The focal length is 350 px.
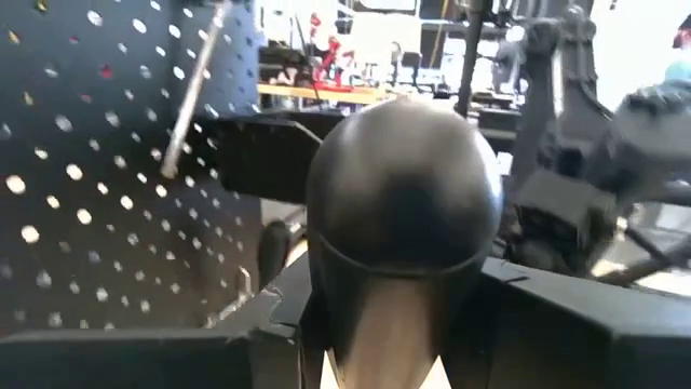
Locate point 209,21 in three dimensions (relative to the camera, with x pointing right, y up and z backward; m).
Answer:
(-0.097, 0.124, -0.244)

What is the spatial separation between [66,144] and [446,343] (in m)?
0.20

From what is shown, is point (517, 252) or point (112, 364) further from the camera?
point (517, 252)

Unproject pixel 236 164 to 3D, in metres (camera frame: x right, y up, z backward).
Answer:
(-0.077, 0.023, -0.242)

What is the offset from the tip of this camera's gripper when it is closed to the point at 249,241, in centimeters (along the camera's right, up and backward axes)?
(-10.2, -2.2, -21.9)

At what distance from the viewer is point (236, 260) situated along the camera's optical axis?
0.32 metres

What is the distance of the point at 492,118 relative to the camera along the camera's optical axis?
3.478ft

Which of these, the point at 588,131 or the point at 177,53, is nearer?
the point at 177,53

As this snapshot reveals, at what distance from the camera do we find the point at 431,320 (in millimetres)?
63

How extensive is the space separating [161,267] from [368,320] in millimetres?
227

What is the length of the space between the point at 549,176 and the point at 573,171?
0.08 metres

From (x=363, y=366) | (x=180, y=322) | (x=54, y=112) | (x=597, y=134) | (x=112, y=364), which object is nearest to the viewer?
(x=112, y=364)

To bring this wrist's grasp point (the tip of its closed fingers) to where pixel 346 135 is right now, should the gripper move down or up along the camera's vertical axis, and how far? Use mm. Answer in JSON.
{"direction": "up", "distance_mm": 29}

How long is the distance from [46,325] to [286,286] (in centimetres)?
18.7

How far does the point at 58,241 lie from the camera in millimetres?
180

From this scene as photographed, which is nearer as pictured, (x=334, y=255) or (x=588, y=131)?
(x=334, y=255)

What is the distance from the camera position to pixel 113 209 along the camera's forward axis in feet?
0.67

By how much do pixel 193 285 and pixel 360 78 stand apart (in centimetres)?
199.8

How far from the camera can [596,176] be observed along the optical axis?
27.4cm

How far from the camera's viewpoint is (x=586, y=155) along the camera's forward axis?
29.6cm

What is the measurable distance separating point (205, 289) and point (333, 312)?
25.2 centimetres

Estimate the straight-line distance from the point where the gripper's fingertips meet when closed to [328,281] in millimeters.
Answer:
51

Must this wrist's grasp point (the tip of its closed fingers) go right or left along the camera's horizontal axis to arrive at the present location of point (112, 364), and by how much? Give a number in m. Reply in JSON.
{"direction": "left", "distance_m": 0.035}

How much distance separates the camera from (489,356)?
67 millimetres

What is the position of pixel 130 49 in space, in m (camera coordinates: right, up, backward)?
(-0.123, 0.084, -0.196)

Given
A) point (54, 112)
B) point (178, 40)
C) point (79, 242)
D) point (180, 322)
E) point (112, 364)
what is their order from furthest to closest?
point (180, 322) > point (178, 40) > point (79, 242) > point (54, 112) > point (112, 364)

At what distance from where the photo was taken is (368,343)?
66 millimetres
